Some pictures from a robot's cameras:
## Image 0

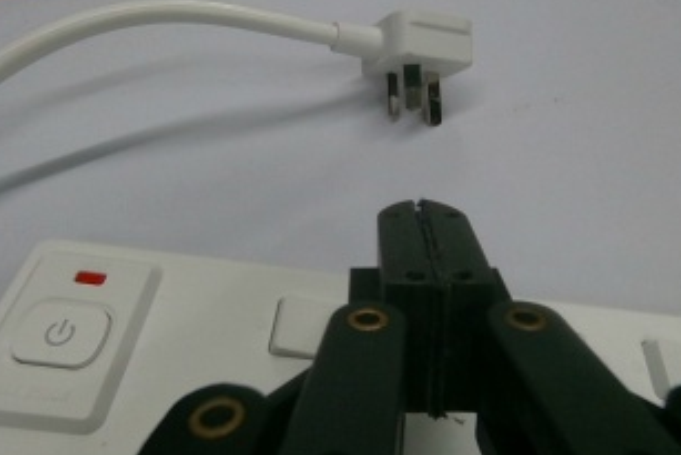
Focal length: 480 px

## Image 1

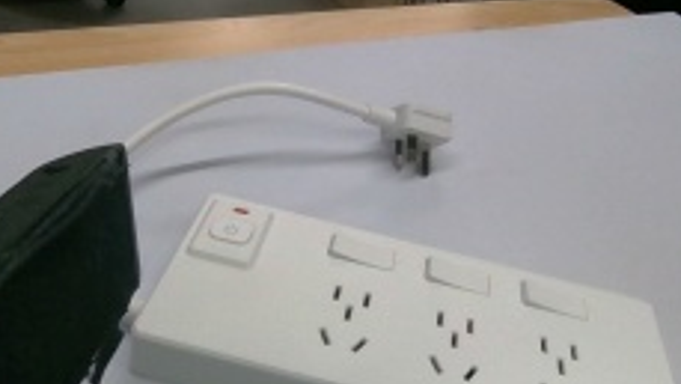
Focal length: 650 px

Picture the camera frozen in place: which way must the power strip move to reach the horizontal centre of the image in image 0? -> right
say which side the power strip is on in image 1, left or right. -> right
